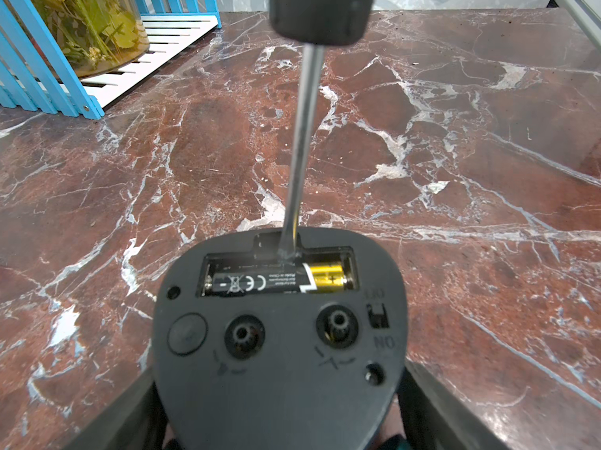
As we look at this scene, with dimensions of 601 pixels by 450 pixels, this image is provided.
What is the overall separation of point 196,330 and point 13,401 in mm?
130

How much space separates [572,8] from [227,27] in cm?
50.2

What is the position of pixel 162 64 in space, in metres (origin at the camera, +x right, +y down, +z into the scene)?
(-0.191, -0.206, 0.354)

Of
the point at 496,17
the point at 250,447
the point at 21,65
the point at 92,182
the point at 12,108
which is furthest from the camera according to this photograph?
the point at 496,17

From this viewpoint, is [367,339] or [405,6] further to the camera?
[405,6]

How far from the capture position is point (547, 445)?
0.106 meters

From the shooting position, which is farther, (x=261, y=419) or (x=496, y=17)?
(x=496, y=17)

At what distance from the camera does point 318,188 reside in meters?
0.199

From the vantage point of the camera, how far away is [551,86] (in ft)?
0.876

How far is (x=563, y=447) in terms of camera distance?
0.347ft

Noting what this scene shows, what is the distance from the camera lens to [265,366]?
6.8cm

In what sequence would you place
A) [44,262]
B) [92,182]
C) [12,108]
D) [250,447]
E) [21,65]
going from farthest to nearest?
1. [12,108]
2. [21,65]
3. [92,182]
4. [44,262]
5. [250,447]

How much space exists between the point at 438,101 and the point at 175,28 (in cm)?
42.1

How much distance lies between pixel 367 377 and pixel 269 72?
1.131ft

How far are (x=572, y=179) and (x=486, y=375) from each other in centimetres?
15.3

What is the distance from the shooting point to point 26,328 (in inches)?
5.57

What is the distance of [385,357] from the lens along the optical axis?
7.1 centimetres

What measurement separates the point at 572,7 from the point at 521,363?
0.504 m

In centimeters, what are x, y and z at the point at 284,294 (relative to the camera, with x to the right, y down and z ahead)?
(-0.5, 1.9, 7.9)

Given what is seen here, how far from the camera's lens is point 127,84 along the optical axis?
1.023ft

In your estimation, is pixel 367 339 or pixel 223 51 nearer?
pixel 367 339

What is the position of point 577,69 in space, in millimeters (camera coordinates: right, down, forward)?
(274, -145, 283)

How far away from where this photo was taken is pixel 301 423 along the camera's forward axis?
6.2 centimetres
